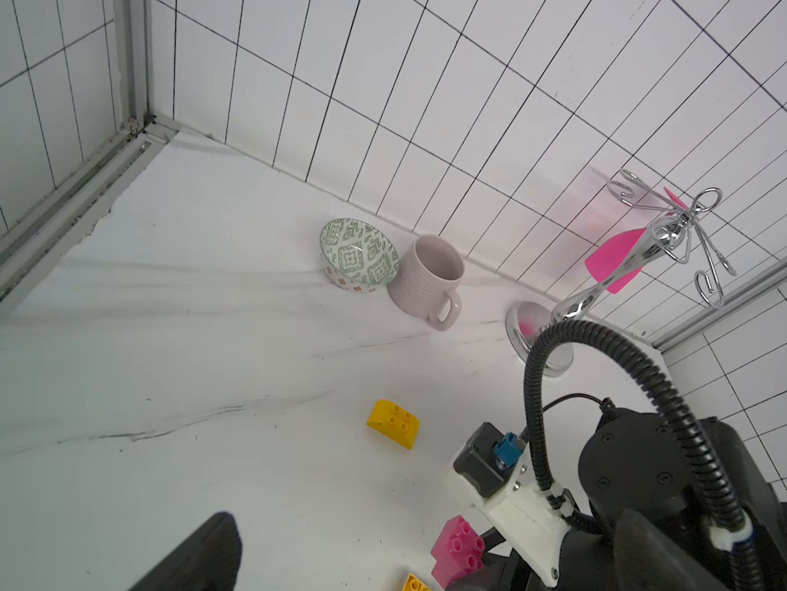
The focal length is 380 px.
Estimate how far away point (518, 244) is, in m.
0.729
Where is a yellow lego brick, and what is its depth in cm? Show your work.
Location: (388, 419)
Edges: (373, 410), (416, 435)
Size in pixels = √((416 − 373)² + (435 − 410)²) = 50 px
True size ≈ 6.0 cm
Depth = focal length × true size / size in pixels = 380 × 6.0 / 50 = 45.6 cm
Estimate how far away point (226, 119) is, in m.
0.571
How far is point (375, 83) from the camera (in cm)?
53.7
